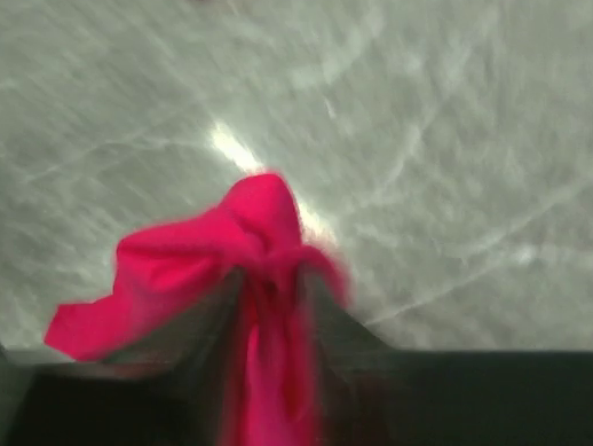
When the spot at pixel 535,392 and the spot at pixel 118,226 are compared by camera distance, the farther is the spot at pixel 118,226.
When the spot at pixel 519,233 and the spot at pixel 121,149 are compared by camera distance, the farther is the spot at pixel 121,149.
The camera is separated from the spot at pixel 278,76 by 48.8 cm.
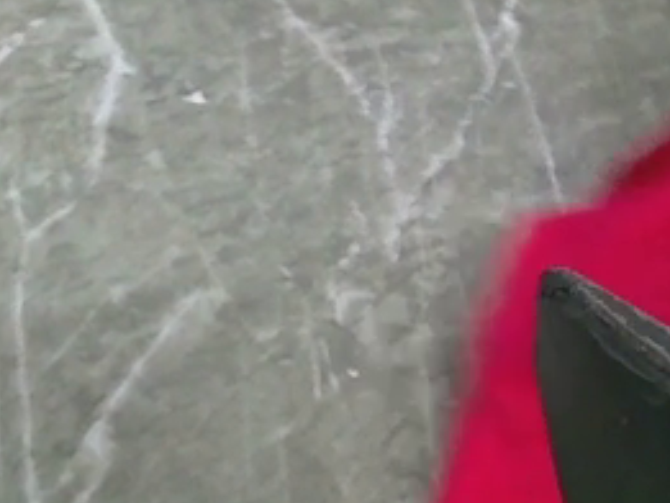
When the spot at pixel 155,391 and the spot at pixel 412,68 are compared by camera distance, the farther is the spot at pixel 412,68.
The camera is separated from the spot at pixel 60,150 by 45.5 cm.
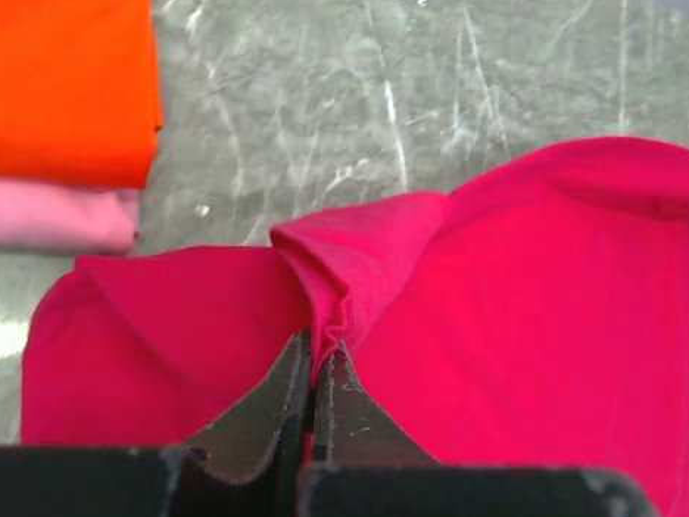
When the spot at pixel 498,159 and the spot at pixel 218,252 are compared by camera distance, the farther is the spot at pixel 498,159.
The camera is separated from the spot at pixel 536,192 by 47.1 cm.
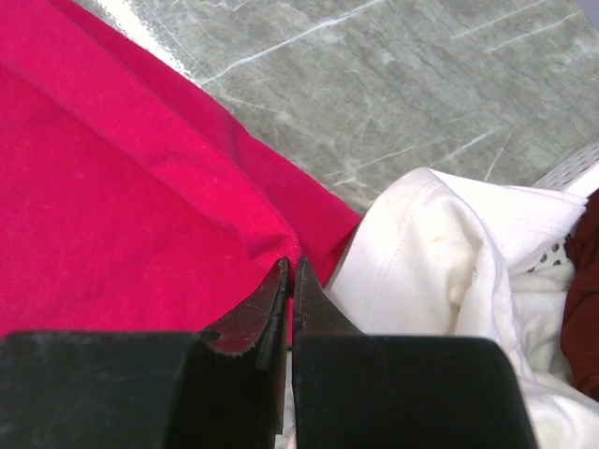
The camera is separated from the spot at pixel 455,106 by 25.0 cm.
